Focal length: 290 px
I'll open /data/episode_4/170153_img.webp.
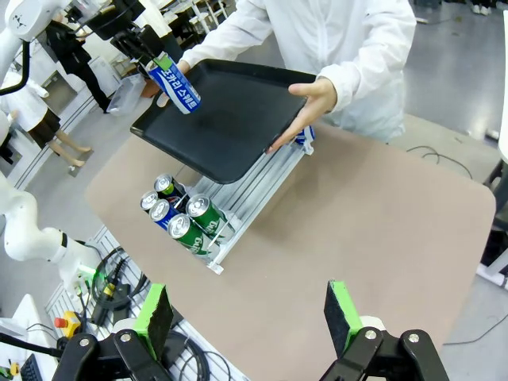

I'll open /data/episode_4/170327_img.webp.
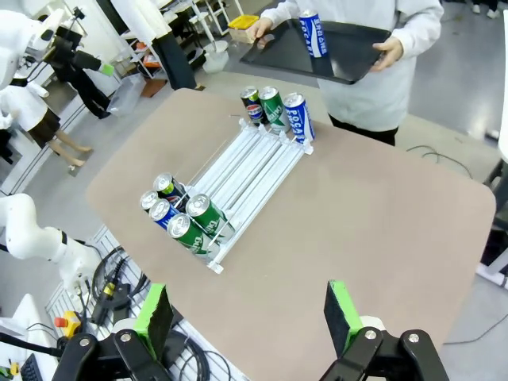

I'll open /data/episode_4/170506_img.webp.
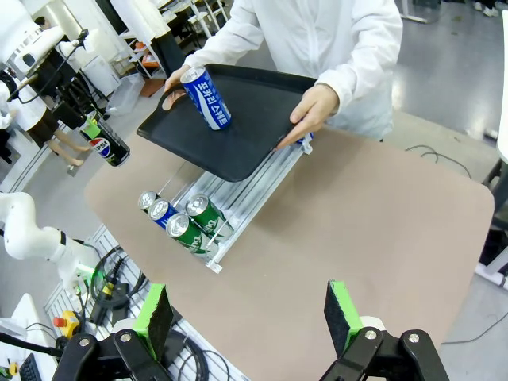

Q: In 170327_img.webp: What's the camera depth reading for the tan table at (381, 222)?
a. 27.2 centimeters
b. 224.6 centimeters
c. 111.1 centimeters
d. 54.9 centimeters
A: d. 54.9 centimeters
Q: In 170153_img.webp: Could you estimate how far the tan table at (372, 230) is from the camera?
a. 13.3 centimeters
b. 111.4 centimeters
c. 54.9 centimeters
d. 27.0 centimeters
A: c. 54.9 centimeters
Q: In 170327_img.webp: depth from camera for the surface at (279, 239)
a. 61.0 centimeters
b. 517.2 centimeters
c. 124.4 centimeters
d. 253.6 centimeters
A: a. 61.0 centimeters
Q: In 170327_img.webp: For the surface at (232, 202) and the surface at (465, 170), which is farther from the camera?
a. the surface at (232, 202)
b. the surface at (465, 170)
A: b. the surface at (465, 170)
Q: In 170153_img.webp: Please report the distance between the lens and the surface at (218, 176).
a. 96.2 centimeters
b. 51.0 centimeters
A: b. 51.0 centimeters
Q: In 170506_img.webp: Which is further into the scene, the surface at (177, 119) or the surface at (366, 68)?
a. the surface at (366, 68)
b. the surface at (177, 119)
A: b. the surface at (177, 119)
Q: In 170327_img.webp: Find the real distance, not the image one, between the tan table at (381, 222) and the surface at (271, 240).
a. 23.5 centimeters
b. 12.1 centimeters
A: a. 23.5 centimeters
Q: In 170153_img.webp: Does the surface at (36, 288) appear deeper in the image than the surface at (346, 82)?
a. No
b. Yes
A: b. Yes
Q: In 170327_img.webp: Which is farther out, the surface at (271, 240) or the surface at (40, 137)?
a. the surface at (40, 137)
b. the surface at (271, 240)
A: a. the surface at (40, 137)
